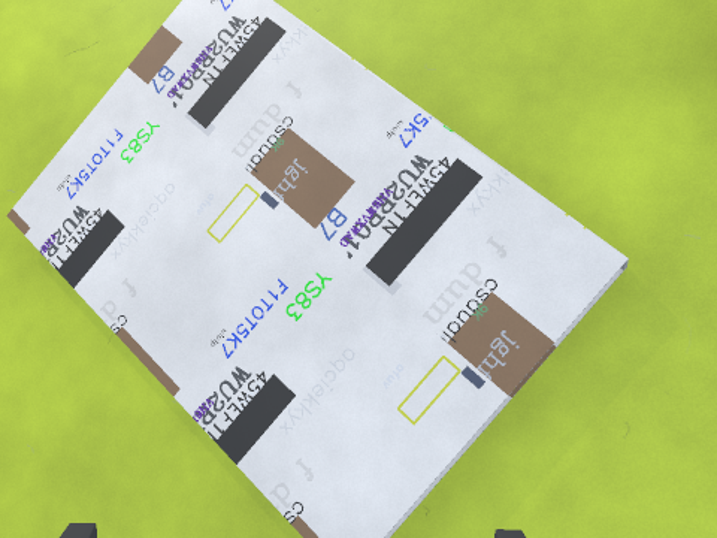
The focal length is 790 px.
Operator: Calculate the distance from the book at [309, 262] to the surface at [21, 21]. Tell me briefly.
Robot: About 0.230 metres.
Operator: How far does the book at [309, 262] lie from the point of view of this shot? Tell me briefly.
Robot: I'd say 0.330 metres.
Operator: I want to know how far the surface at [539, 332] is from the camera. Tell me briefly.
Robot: Maybe 0.299 metres.
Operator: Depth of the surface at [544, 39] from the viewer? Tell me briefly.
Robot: About 0.339 metres.
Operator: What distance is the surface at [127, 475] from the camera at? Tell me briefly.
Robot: Close to 0.350 metres.
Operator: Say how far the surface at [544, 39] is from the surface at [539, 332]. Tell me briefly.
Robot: Around 0.127 metres.
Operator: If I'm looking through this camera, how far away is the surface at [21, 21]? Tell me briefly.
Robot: About 0.423 metres.
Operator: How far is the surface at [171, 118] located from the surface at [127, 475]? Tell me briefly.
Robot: Around 0.164 metres, point to point.
